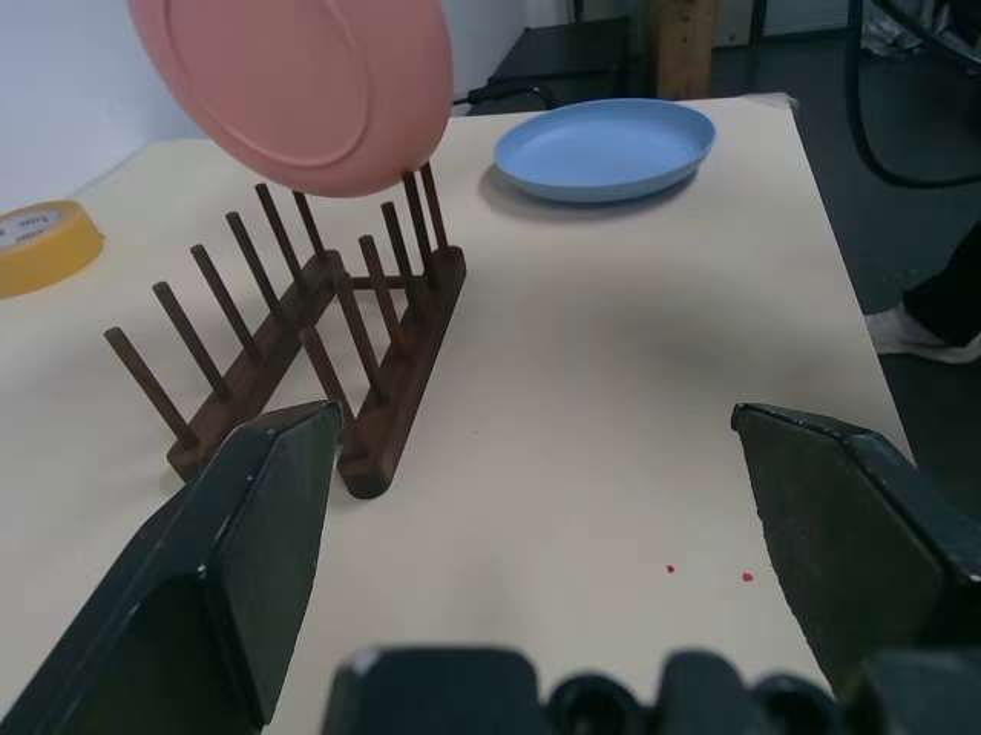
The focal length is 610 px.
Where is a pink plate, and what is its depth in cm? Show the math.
Pixel: (325, 92)
Edges: (177, 98), (451, 98)
Apparent size = 451 - 177 = 274 px
Physical size ≈ 13.4 cm
Distance from the camera = focal length * physical size / apparent size = 610 * 13.4 / 274 = 29.8 cm
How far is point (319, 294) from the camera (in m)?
0.41
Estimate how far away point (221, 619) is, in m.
0.06
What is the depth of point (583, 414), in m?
0.30
